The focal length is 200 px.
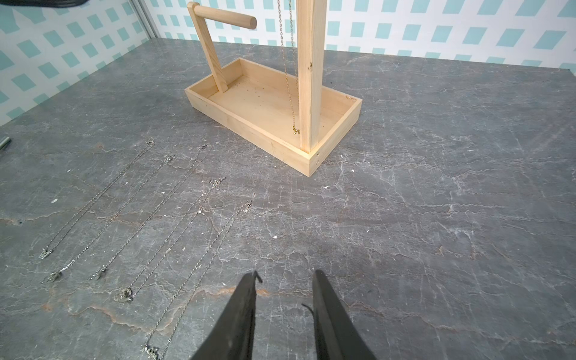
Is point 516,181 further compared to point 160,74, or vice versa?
point 160,74

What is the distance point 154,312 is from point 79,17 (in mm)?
783

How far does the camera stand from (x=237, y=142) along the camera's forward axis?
1.159ft

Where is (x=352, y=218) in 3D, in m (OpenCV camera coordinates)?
(0.087, 0.052, 0.251)

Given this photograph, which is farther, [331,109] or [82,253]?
[331,109]

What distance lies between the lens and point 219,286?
0.218 m

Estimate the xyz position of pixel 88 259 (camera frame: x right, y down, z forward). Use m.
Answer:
(-0.240, 0.099, 0.248)

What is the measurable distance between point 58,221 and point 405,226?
46.8cm

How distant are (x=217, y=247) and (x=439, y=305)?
9.37 inches

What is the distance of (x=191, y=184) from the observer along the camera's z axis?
0.307 metres

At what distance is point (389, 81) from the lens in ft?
1.399

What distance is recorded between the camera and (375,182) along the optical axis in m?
0.279

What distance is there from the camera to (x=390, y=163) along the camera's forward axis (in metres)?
0.298

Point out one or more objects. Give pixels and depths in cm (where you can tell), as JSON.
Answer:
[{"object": "tall post", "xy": [308, 78], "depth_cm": 20.5}, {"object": "little charm", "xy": [295, 130]}]

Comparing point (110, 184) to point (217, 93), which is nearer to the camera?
point (110, 184)

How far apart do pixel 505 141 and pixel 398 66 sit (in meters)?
0.251

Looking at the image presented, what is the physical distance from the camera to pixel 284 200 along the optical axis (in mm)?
276

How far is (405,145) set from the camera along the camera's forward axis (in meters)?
0.316
